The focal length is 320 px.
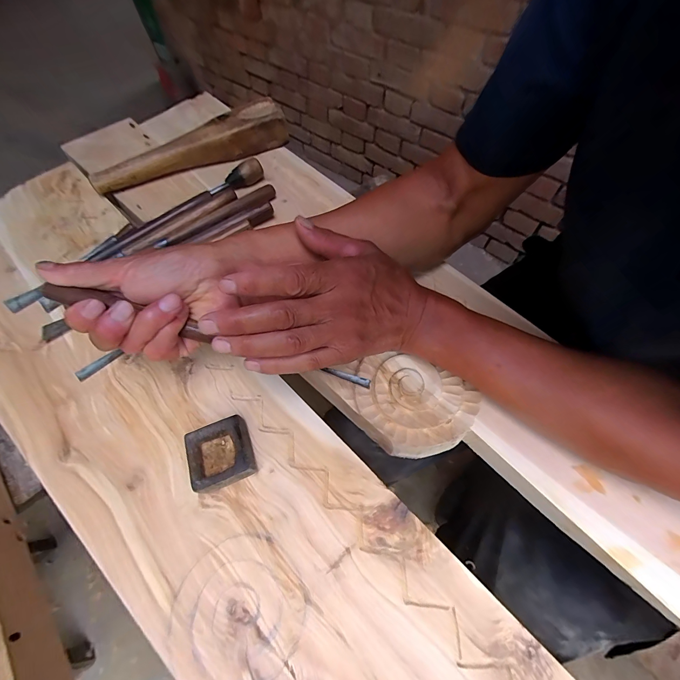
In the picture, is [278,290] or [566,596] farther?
[566,596]

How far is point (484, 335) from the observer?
0.267m

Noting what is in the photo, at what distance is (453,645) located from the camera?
0.218 meters

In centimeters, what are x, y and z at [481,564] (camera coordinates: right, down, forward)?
(16.6, 26.4, 38.0)

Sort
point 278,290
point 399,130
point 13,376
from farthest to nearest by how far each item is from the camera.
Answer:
point 399,130 > point 13,376 > point 278,290

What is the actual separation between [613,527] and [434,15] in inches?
48.67

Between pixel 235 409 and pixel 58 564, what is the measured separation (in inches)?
32.60

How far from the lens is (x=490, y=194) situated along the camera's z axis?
0.308 metres

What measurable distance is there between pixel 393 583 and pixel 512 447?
144 millimetres

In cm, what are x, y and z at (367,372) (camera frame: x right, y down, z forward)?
(2.7, 3.1, 31.6)

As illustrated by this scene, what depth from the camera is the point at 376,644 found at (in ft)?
0.722

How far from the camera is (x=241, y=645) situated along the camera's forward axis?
0.733 ft

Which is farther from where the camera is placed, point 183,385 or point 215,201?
point 215,201

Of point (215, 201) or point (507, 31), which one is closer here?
point (215, 201)

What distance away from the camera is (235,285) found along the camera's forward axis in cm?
22.4

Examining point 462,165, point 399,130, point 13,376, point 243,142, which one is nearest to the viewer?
point 462,165

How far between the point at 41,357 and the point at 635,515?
1.837 feet

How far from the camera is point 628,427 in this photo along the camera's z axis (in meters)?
0.215

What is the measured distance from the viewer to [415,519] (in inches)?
9.86

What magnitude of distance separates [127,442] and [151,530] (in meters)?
0.080

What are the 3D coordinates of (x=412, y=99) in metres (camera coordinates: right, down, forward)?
(0.244, -0.809, 1.084)

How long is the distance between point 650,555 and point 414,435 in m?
0.182

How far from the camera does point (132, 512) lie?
0.864 ft
